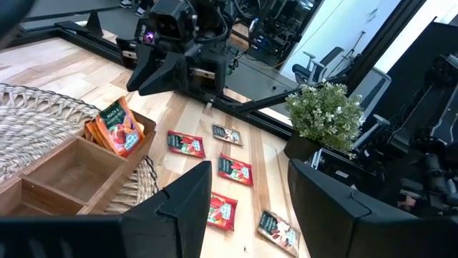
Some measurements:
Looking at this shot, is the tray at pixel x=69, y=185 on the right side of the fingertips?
No
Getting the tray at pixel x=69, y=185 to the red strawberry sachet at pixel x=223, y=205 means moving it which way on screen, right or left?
right
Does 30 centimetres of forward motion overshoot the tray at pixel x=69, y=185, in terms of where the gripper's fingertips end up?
Yes
